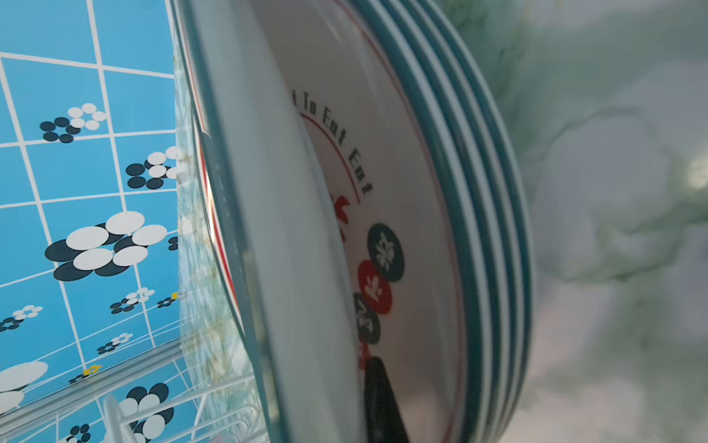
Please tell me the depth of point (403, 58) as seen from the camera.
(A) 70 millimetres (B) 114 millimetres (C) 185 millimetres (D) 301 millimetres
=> A
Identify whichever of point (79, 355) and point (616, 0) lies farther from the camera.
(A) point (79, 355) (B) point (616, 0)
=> A
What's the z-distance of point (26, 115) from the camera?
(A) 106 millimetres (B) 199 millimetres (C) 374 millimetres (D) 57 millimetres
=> C
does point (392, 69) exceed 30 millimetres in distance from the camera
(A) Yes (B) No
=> A
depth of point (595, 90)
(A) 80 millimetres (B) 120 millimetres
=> A
